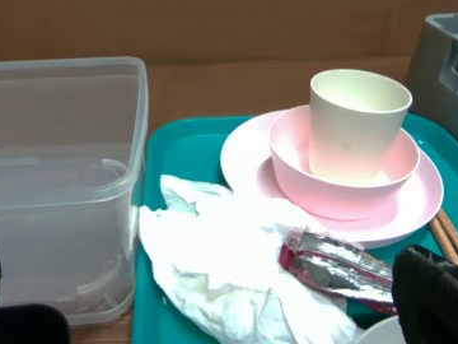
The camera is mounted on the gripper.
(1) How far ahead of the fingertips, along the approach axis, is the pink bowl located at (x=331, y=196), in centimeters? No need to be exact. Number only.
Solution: 17
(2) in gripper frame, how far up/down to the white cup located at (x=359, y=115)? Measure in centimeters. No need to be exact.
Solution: down by 6
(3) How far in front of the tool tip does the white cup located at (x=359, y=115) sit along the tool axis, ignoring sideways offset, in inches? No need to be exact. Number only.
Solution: 8
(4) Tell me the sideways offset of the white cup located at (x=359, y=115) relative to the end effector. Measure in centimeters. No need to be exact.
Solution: right by 12
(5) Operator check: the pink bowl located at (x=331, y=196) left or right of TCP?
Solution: right
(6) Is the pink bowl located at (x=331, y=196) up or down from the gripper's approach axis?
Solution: down
